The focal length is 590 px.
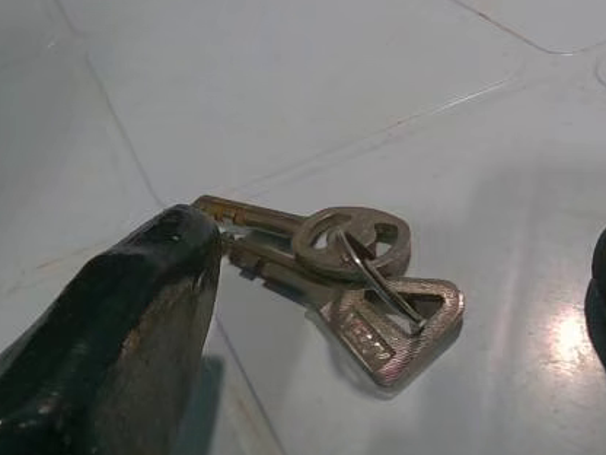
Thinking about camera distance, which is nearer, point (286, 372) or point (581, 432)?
point (581, 432)

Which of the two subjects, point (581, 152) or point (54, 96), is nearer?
point (581, 152)

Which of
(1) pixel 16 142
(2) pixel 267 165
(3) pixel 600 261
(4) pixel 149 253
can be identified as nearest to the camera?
(4) pixel 149 253

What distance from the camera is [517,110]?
0.136 metres

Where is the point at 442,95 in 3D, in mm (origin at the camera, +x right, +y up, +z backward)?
(35, 34, -146)

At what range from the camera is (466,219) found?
11.8 cm

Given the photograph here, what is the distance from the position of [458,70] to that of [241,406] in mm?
101

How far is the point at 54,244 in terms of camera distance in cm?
14.4

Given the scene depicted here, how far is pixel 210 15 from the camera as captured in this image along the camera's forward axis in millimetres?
204

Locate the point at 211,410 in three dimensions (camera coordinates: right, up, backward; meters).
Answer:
(-0.016, -0.032, -0.106)

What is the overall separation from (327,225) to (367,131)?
34mm

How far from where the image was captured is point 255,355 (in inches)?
4.35

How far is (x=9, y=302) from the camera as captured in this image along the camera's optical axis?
135 millimetres

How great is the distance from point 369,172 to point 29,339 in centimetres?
8.3

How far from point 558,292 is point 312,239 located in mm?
48

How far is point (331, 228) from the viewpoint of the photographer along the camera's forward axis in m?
0.120

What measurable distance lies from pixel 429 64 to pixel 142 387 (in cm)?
11.8

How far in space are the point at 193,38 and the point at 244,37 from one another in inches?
0.73

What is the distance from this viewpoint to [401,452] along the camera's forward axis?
93 mm

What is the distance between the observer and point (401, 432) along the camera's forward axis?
9.5cm

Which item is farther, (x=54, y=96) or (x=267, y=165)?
(x=54, y=96)

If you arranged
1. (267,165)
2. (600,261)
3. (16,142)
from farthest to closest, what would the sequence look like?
(16,142)
(267,165)
(600,261)

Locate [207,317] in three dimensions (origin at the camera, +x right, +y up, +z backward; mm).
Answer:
(-15, -15, -99)
